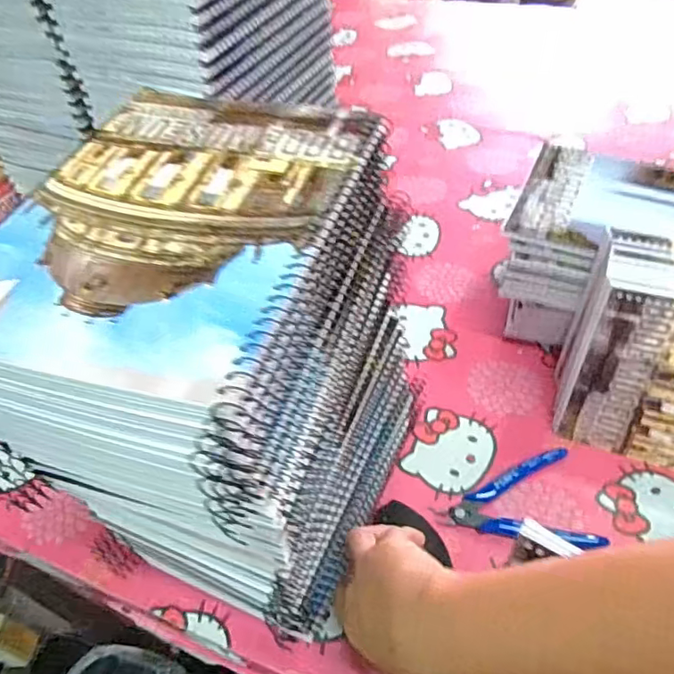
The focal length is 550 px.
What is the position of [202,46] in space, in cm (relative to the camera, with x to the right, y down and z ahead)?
(-10.0, -21.5, 43.6)

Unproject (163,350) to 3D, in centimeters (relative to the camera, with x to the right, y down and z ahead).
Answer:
(-6.3, 0.6, 20.2)

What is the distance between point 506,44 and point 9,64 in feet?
2.632

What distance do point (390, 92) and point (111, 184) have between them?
75.9 centimetres

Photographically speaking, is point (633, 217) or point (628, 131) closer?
point (633, 217)

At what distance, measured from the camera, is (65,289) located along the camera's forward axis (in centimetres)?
22.8

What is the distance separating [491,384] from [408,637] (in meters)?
0.300

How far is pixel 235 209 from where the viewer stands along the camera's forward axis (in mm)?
256

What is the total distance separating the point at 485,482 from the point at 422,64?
0.800 metres

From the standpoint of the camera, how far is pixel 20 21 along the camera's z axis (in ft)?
2.007

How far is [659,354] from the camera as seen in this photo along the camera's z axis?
0.419 meters

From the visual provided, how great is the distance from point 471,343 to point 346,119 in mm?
318

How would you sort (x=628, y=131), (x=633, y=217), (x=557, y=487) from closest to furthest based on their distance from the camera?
(x=557, y=487), (x=633, y=217), (x=628, y=131)

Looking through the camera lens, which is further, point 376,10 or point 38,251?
point 376,10

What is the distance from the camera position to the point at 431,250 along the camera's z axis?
2.199ft

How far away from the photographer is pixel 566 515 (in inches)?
17.06

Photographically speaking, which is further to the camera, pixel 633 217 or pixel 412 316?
pixel 412 316

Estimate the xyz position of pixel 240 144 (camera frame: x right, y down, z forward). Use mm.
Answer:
(-50, -97, 294)

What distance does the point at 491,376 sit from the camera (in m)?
0.535

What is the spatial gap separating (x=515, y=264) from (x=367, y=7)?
3.030 feet

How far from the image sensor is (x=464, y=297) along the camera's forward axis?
609mm

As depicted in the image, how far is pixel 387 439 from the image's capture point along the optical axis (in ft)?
1.392

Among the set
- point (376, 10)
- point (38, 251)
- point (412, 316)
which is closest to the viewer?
point (38, 251)
